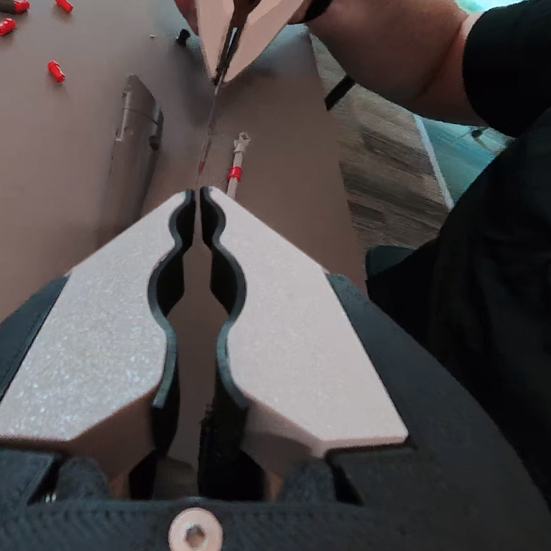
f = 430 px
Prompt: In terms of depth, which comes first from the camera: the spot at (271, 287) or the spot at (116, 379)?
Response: The spot at (116, 379).

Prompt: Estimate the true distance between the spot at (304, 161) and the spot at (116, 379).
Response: 24.8 cm.

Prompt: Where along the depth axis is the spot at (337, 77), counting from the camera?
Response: 208.0 cm.

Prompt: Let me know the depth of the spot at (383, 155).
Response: 198.2 cm.

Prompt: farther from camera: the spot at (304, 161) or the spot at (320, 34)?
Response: The spot at (320, 34).

